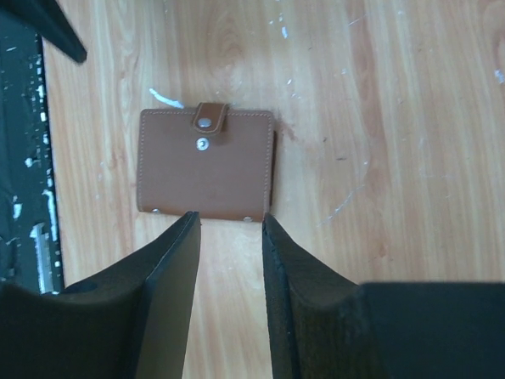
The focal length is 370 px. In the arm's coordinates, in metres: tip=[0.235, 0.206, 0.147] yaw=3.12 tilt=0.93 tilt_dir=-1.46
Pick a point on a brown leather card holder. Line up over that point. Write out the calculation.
Brown leather card holder: pixel (204, 170)
Where the gripper would land: (264, 207)
Offset right in the image: about -0.043 m
Offset up in the image: about 0.027 m
Image right, in the arm's axes = (cos(yaw), sin(yaw)) = (cos(3.12), sin(3.12)) = (-1.000, 0.022)
Image up, in the arm's axes = (-sin(yaw), cos(yaw)) = (-0.022, -1.000)
Move = offset right * image right + offset up * image up = -0.043 * (-1.000, 0.022) + 0.027 * (-0.022, -1.000) = (0.042, -0.028) m
New position = tip + move = (0.235, 0.206) + (0.042, -0.028) = (0.277, 0.178) m
Distance to move = sqrt(0.042^2 + (-0.028)^2) = 0.050 m
Lined up already (within 0.02 m)? 0.050 >= 0.02, so no
